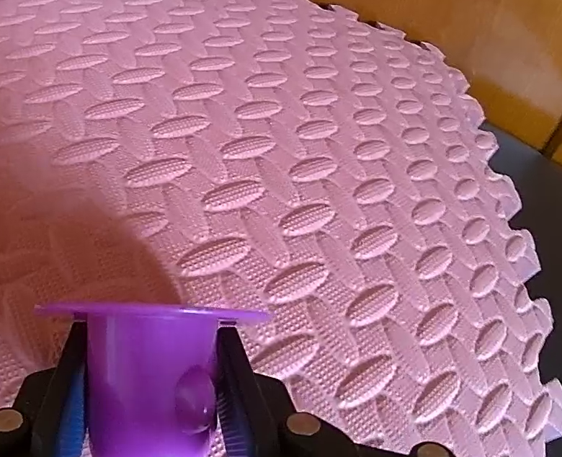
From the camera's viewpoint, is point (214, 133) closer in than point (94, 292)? nope
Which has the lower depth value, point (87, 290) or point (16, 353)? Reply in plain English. Point (16, 353) is closer.
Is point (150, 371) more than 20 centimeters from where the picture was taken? nope
